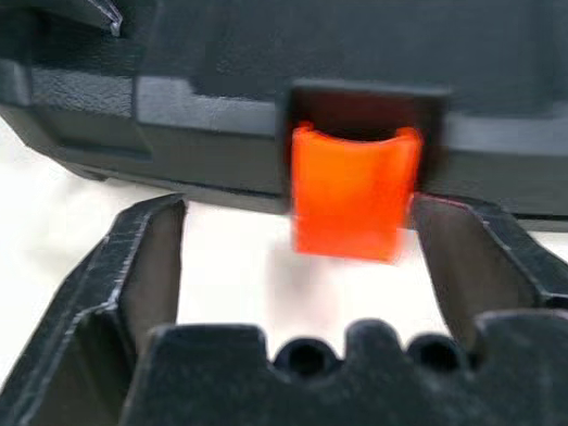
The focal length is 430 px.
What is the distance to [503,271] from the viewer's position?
0.076 meters

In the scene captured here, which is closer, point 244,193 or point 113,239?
point 113,239

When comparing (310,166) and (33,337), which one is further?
(310,166)

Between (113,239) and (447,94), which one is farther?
(447,94)

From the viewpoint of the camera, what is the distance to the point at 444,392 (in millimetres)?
54

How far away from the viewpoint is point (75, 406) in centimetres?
6.1

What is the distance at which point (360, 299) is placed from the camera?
0.444 feet

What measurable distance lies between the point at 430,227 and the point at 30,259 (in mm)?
130

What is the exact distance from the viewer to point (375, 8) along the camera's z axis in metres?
0.112

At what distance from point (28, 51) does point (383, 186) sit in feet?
0.344

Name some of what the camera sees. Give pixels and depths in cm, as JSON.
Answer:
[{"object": "black tool case", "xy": [363, 35], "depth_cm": 10.9}, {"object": "orange latch", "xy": [351, 191], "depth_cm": 11.1}]

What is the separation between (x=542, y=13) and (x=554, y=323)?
85 mm

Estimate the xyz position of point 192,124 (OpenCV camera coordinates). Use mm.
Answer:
(-23, -23, 108)

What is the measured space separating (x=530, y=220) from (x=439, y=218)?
39 millimetres

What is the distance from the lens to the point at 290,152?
0.371 feet

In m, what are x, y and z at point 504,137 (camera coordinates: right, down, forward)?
(0.050, -0.017, 0.098)

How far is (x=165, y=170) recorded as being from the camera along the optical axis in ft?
0.434

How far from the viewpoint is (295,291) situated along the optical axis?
0.138 metres
